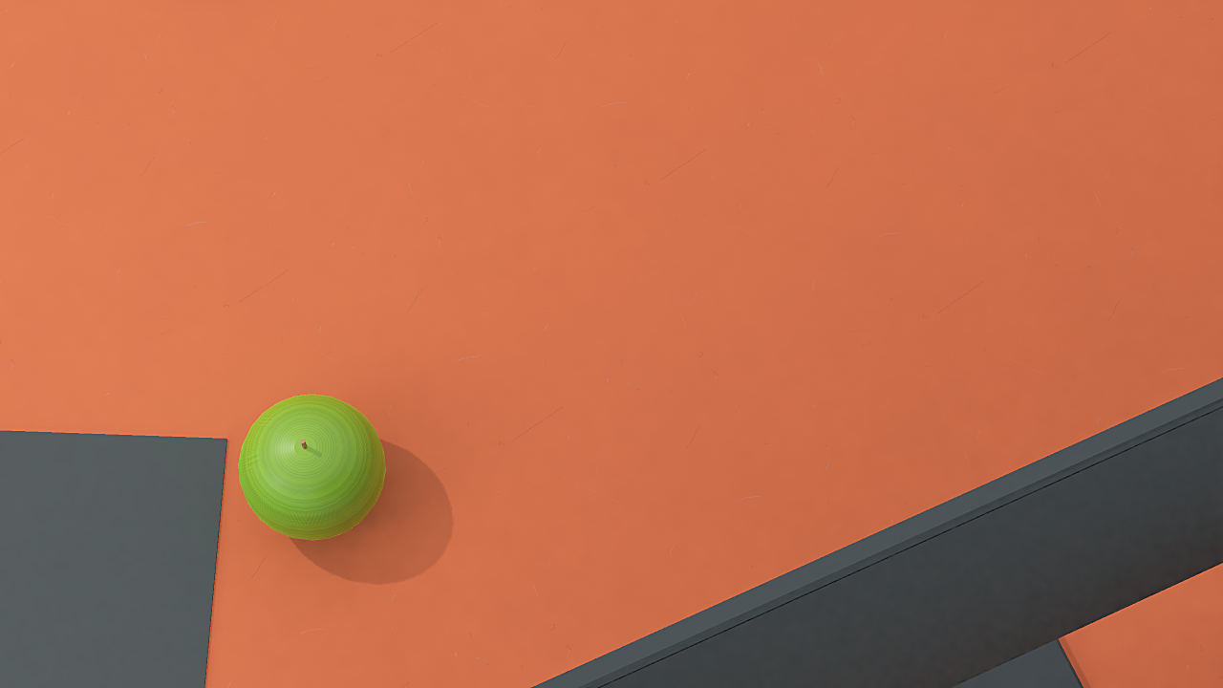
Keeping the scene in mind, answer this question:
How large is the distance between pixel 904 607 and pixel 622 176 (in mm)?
512

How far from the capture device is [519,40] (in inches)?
60.19

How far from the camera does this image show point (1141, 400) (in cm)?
145.5

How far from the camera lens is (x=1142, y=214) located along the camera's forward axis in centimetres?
149.2

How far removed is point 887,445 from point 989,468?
2.24 inches

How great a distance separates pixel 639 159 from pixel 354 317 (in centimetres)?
18.6

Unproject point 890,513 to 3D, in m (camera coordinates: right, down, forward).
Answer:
(0.151, 0.092, 1.433)

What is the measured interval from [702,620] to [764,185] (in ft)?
1.98

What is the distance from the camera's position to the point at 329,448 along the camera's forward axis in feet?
4.50

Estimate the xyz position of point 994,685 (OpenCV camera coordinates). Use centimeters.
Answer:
(20.2, 18.0, 139.1)

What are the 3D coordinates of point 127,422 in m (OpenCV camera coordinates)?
(-0.266, 0.043, 1.451)

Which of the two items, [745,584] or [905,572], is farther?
[745,584]

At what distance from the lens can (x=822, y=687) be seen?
1.13 meters

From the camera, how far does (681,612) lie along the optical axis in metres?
1.42

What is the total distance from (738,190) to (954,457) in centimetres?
19.6

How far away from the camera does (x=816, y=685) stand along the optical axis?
3.659 feet

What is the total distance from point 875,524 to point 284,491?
12.58 inches

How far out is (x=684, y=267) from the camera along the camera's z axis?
4.860 feet

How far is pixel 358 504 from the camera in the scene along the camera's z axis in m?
1.38

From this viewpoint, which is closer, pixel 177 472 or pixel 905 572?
pixel 905 572
